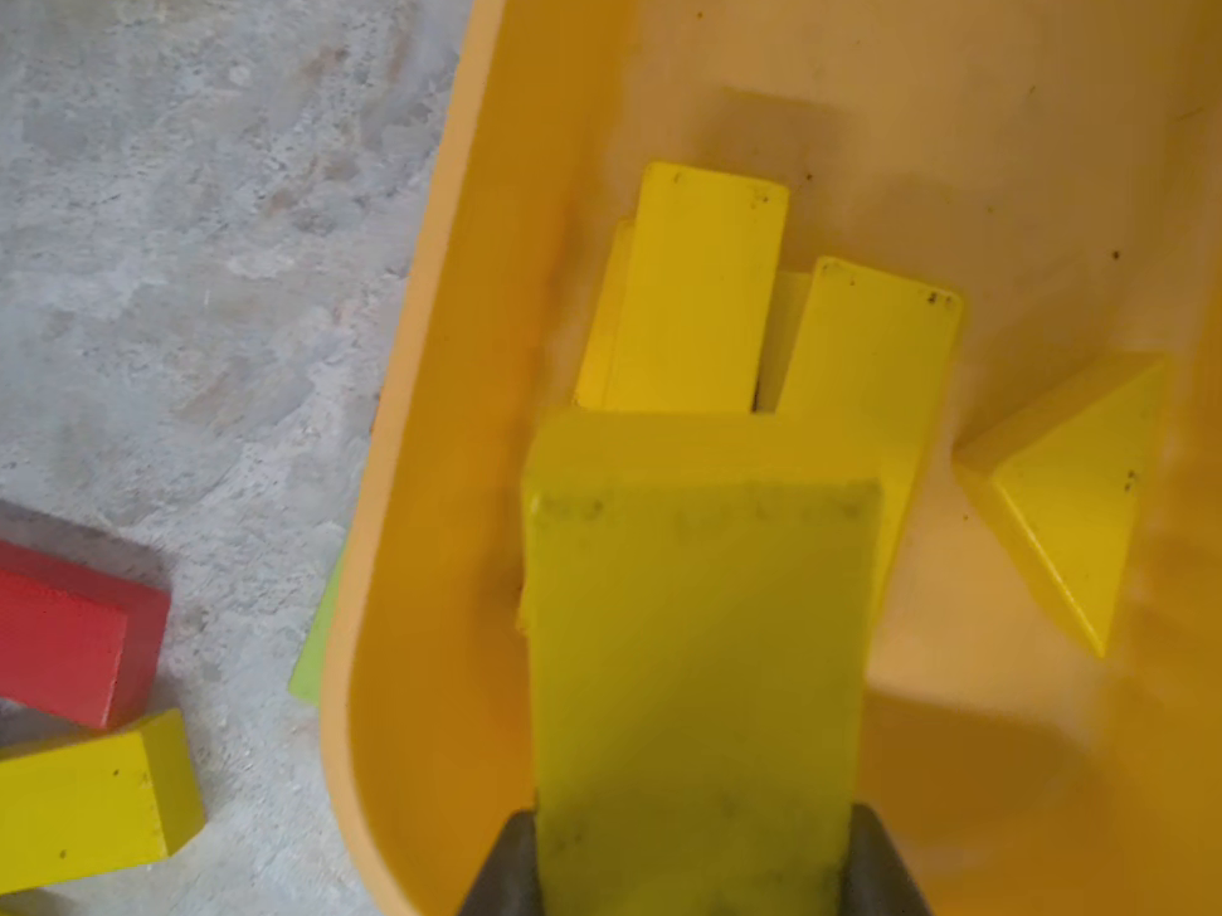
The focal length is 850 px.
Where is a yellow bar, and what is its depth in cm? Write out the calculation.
Pixel: (79, 805)
Opposite edges: (46, 740), (77, 877)
Apparent size = √((77 - 46)² + (877 - 740)²) = 140 px
Actual size ≈ 3.2 cm
Depth = focal length · actual size / apparent size = 850 · 3.2 / 140 = 19.4 cm
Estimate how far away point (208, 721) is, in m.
0.216
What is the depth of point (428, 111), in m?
0.212
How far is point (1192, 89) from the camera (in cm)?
18.9
